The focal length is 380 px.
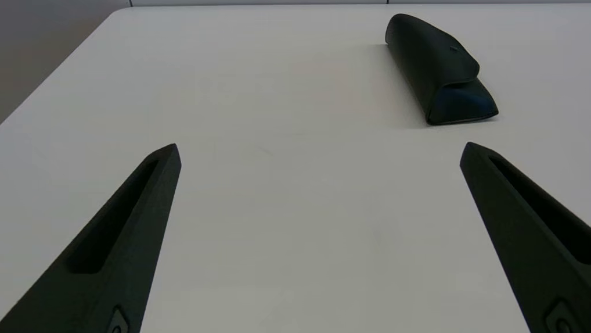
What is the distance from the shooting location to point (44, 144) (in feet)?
1.086

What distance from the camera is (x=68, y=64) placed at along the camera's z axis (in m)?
0.450

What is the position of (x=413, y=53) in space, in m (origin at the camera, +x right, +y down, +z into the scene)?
(0.119, -0.114, 0.379)

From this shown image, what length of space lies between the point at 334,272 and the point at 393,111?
19.0 cm

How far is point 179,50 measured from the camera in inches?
18.53

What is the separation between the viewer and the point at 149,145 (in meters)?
0.327

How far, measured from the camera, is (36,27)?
2.043 feet

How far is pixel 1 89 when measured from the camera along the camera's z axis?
70.4 centimetres

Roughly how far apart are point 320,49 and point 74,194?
31.8cm

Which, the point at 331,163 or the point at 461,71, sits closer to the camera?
the point at 331,163

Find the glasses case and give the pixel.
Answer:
[439, 70]

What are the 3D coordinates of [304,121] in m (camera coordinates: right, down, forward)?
(0.008, -0.042, 0.351)

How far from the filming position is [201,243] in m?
0.248

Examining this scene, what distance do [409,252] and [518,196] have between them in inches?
6.06

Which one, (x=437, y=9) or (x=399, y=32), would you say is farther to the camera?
(x=437, y=9)

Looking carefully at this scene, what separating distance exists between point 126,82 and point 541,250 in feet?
1.391

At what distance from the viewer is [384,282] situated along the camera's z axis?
22.4 cm

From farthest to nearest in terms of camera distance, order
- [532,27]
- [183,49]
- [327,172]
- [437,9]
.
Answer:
1. [437,9]
2. [532,27]
3. [183,49]
4. [327,172]
